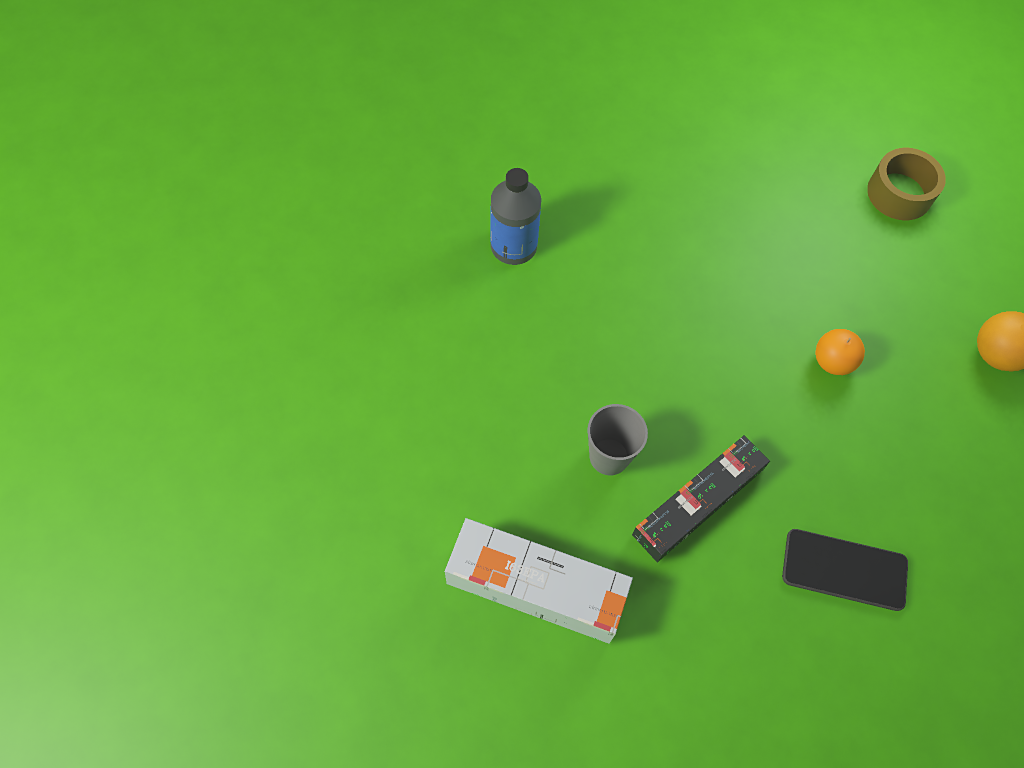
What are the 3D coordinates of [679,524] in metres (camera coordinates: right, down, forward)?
(0.207, 0.174, 1.168)

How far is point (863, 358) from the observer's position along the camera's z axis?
1272mm

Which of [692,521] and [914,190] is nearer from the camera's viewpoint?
[692,521]

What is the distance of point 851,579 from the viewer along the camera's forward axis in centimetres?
117.3

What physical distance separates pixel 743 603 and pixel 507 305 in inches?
20.13

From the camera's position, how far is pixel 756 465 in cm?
120.3

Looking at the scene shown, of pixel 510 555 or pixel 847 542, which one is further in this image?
pixel 847 542

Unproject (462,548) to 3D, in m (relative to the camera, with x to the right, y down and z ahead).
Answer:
(-0.059, 0.195, 1.119)

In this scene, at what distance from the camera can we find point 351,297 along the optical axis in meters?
1.34

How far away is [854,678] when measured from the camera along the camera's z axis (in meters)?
1.13

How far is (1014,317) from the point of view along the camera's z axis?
4.151 ft

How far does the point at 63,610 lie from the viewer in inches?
44.94

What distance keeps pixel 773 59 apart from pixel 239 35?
0.88 metres

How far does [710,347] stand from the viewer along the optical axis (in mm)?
1316

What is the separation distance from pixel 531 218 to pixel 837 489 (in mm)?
540

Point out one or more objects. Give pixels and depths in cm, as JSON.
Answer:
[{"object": "bottle", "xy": [515, 218], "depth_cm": 126.4}, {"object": "phone", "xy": [845, 569], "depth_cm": 117.8}]

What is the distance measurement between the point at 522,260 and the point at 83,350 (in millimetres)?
620

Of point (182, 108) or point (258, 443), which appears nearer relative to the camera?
point (258, 443)
